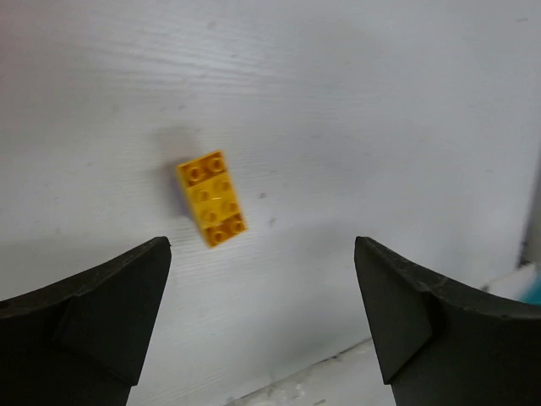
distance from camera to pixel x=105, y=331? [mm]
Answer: 93 mm
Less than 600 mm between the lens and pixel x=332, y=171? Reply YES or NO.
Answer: YES
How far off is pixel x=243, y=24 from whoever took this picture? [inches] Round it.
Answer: 10 in
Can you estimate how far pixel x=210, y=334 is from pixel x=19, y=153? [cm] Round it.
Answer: 20 cm
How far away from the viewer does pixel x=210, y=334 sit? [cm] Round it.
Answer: 29 cm
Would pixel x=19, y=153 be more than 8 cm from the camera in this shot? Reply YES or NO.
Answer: YES
